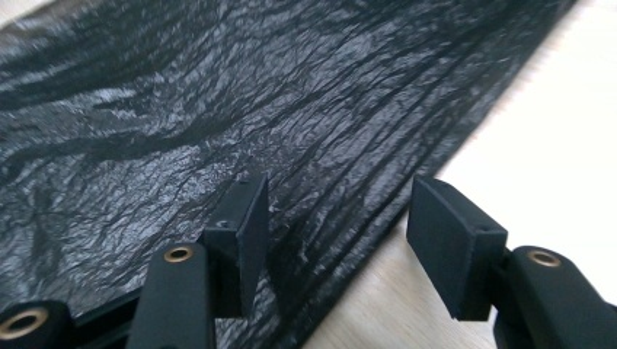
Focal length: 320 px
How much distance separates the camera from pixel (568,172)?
119 mm.

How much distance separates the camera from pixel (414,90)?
142 mm.

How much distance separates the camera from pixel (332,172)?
126 mm.

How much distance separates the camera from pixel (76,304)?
110 mm.

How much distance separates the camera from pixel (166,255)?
65 mm.

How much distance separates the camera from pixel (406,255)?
110 mm.

